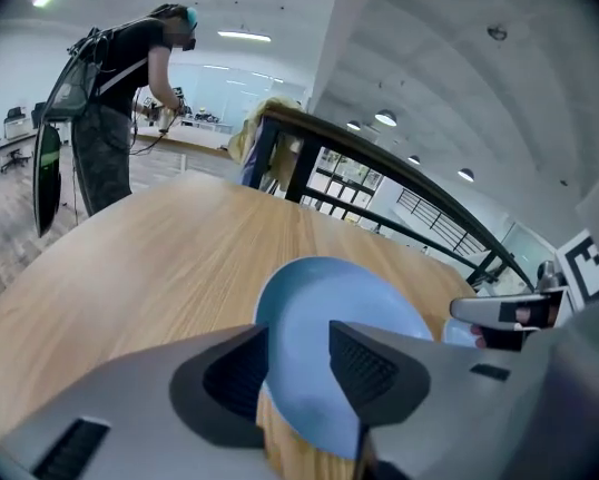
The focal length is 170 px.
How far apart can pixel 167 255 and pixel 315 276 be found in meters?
0.21

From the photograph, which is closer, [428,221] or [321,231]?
[321,231]

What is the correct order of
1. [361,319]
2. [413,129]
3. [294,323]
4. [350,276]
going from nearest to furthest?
[294,323]
[361,319]
[350,276]
[413,129]

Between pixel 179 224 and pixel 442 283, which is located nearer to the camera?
pixel 179 224

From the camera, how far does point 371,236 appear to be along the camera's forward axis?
0.51 meters

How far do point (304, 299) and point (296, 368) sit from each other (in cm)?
8.7

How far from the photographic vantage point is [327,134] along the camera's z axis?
0.48m

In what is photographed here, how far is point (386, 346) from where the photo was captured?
68 millimetres

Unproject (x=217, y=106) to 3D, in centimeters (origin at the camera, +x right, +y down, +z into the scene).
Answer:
(-218.5, -358.8, 350.8)

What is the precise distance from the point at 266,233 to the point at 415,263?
0.48 metres

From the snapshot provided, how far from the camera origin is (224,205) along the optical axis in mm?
342

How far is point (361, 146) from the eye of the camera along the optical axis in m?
0.49

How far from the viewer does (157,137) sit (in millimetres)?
680

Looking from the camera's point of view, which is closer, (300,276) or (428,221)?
(300,276)

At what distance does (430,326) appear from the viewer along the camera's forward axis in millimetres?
256

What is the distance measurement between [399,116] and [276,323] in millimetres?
6476

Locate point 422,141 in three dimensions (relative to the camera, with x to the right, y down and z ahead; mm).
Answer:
(4378, -3493, 4668)

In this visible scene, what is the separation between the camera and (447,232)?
4.53 metres

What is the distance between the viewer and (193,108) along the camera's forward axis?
3385 mm

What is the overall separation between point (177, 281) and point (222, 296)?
0.187 feet

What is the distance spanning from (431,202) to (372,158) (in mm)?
336

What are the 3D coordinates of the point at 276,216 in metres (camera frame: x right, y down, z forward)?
(-0.053, -0.055, 0.386)

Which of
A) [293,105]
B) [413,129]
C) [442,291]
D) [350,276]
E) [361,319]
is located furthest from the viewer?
[413,129]
